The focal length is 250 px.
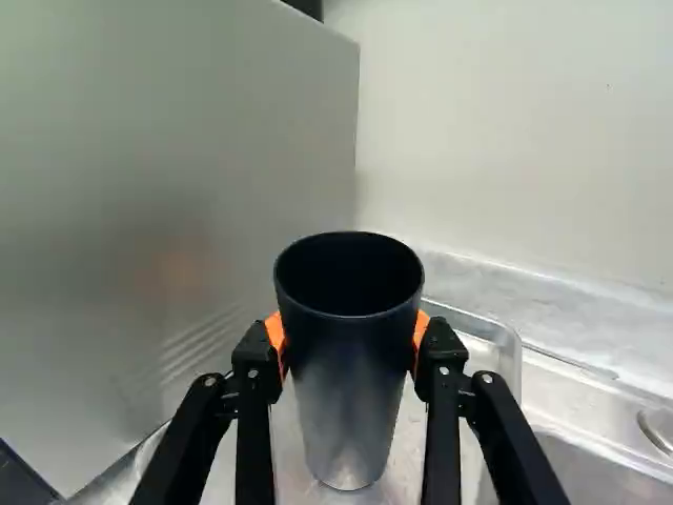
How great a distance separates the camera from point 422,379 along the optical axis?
13.0cm

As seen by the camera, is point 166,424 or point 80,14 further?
point 166,424

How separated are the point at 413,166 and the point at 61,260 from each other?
14.20 inches

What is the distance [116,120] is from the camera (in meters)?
0.125

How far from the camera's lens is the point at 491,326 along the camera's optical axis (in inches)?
12.46

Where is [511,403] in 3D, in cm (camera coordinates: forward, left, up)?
(10.7, -7.1, -6.1)

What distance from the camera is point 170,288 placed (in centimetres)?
17.1

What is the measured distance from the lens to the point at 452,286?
361mm

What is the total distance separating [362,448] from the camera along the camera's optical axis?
15.4 cm

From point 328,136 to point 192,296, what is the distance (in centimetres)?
20.2

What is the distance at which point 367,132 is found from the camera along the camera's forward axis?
374 millimetres

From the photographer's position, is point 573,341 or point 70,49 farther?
point 573,341

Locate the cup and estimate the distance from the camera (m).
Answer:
(351, 390), 0.120 m

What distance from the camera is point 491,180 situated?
1.033 feet

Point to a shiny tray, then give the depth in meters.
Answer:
(512, 362), 0.268 meters

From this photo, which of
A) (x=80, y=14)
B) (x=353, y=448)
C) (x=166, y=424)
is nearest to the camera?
(x=80, y=14)

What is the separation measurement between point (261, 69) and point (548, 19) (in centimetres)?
28.6

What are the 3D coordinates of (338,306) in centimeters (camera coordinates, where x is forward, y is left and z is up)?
(18.5, 0.6, -3.3)

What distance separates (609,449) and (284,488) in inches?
11.00
